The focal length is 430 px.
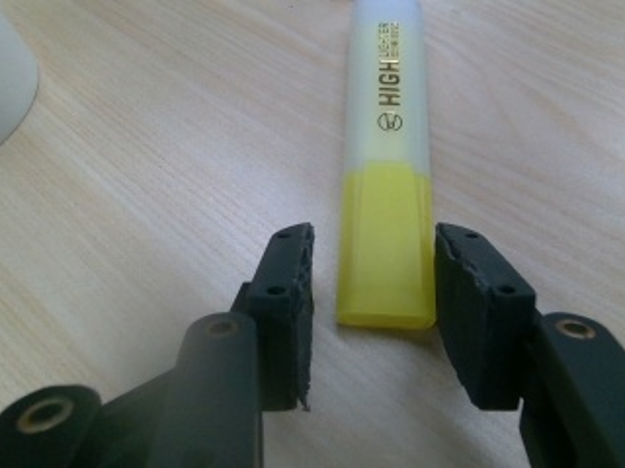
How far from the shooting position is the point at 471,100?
142mm

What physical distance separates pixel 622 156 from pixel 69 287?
6.65 inches

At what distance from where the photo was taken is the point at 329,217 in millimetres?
124

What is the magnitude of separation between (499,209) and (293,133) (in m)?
0.068

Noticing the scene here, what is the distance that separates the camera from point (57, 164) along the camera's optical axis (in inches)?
5.45

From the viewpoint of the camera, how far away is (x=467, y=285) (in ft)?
0.245

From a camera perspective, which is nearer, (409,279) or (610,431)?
(610,431)

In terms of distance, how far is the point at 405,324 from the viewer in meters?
0.093

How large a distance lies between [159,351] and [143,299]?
0.051 feet

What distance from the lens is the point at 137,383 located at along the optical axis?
0.106 metres

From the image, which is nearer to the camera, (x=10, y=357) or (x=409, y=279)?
(x=409, y=279)

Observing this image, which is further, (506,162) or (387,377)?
(506,162)

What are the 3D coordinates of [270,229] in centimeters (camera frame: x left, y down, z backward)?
(1.2, -0.1, -12.3)

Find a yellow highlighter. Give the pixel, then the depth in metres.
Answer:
[389,164], 0.121 metres

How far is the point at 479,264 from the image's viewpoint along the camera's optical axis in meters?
0.076

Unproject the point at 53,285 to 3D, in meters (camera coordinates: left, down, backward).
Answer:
(0.070, 0.014, -0.119)

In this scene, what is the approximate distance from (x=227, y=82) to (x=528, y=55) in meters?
0.110

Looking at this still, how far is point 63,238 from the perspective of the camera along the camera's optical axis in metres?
0.126
